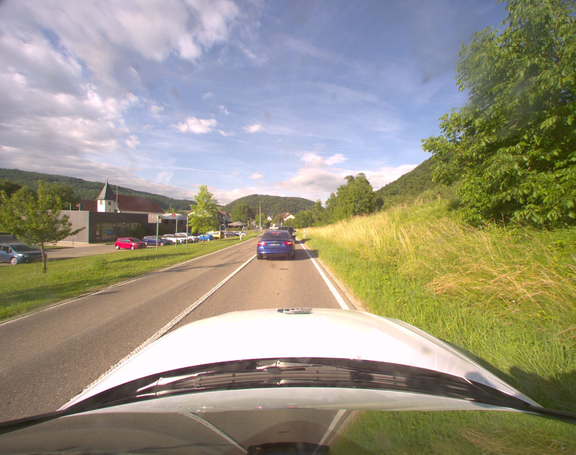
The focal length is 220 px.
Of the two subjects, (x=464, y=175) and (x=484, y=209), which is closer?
(x=484, y=209)

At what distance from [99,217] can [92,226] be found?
168 centimetres

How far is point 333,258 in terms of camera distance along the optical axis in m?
9.09

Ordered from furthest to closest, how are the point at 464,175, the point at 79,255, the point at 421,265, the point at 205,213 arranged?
the point at 205,213 > the point at 79,255 > the point at 464,175 > the point at 421,265

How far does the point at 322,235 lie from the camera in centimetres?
2189

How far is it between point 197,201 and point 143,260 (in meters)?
18.1

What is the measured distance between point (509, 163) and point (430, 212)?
6163 mm

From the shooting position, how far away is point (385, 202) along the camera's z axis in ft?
255

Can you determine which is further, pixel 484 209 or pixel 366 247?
pixel 366 247

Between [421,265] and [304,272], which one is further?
[304,272]

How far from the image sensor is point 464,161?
8.30m

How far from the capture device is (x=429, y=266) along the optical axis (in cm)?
560

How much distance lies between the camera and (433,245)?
665cm

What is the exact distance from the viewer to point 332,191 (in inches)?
1346

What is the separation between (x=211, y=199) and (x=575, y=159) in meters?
30.4

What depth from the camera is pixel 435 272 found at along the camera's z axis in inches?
204

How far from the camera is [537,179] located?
17.2 feet

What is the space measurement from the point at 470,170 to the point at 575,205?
300 cm

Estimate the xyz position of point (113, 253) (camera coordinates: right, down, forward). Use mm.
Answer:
(-19072, 2885, 23024)

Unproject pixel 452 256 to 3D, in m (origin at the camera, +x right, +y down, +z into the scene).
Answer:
(3.86, 0.72, 5.19)

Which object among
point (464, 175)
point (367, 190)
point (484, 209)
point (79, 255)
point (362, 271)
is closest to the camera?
point (362, 271)

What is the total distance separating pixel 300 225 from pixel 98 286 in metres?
61.0

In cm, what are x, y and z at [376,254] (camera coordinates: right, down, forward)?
(348, 114, 892)
